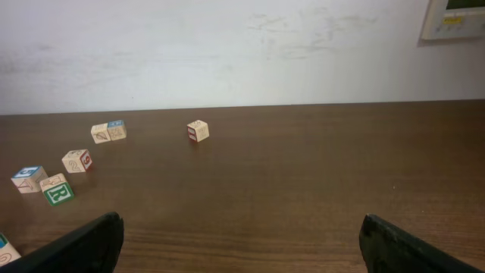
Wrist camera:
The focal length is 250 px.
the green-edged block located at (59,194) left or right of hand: left
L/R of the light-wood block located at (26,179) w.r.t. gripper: left
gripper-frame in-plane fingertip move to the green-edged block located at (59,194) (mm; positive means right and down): [-269, 157]
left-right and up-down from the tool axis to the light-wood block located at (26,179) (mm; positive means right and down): [-332, 146]
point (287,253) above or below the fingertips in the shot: below
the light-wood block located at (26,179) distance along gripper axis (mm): 240
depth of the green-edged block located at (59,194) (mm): 360
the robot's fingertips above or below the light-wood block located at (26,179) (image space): below
